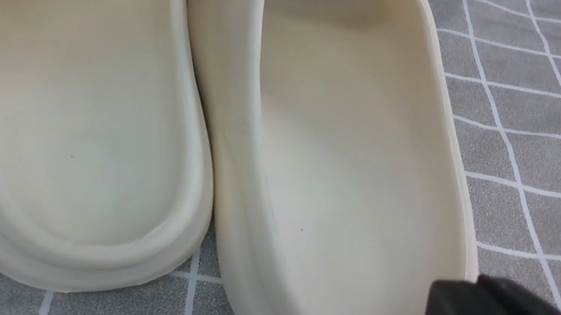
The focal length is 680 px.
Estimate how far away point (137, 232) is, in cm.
22.8
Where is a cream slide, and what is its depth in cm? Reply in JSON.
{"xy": [346, 158], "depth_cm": 27.7}
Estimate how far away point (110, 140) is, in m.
0.256
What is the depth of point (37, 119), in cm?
25.7
